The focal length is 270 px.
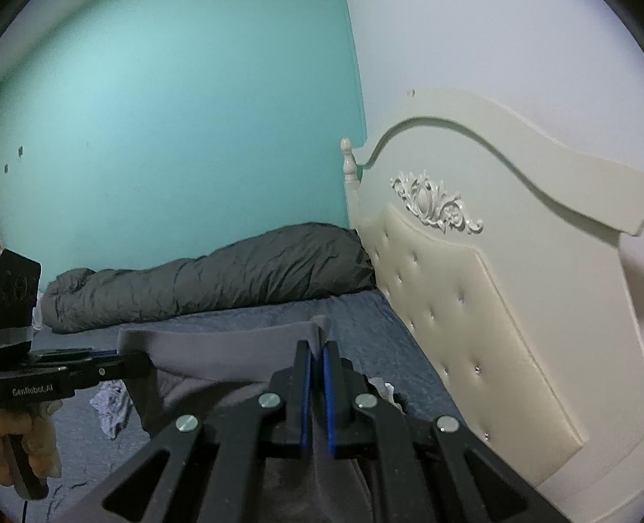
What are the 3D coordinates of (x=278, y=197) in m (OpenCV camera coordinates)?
(-0.195, -0.294, 1.171)

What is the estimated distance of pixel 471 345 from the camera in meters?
0.40

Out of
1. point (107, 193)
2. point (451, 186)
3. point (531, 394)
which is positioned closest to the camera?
point (531, 394)

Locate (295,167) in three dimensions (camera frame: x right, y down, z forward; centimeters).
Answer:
(-11.8, -42.0, 113.0)

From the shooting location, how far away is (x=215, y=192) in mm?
1119

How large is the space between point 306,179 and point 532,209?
39.82 inches

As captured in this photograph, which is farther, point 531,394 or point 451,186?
point 451,186

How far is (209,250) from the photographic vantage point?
1.21 m

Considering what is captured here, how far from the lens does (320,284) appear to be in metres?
0.92

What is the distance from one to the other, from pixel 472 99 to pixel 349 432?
41.9 centimetres

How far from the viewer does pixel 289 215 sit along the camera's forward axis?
120.6 cm

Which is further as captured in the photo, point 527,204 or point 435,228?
point 435,228

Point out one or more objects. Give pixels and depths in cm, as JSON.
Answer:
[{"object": "dark rolled duvet", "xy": [213, 279], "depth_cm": 94.2}, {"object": "grey garment", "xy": [230, 352], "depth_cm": 12.7}]

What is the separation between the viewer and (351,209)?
1192mm

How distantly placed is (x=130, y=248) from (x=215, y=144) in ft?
2.27

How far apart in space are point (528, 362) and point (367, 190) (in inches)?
30.56

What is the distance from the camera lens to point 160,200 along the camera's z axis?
3.554 feet

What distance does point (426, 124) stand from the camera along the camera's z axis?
447 mm
